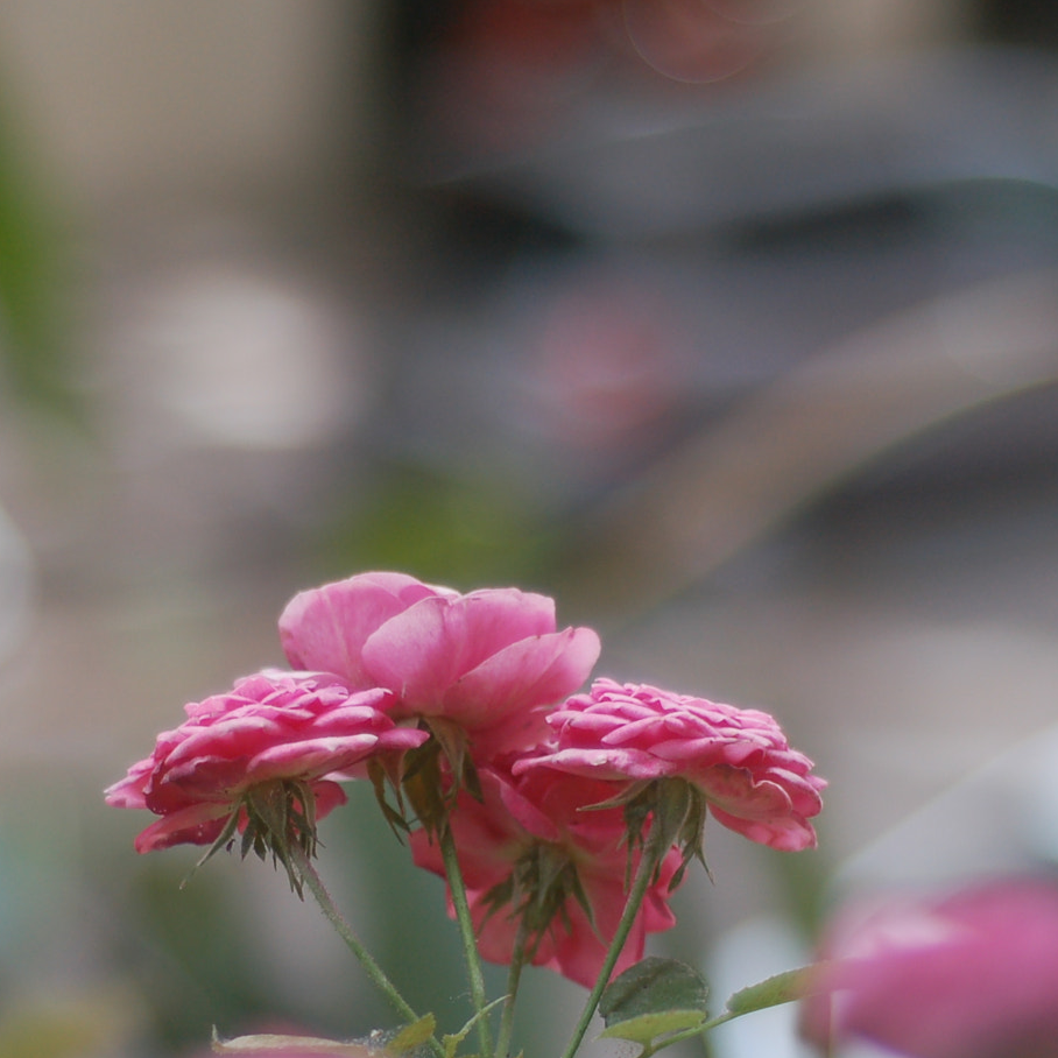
How far back from the lens is the green stem near (x=609, y=963)? Answer in centimetres.
Answer:
around 32.7 cm
How far back from the lens is the rose cluster? Answer in centimetres.
Answer:
around 34.7 cm
How far back from the lens is the spot at pixel (x=477, y=770)? Answer in centimetres.
Answer:
around 34.7 cm
How far back from the lens is the spot at pixel (x=999, y=943)? Answer in centimetres.
Answer:
around 45.8 cm
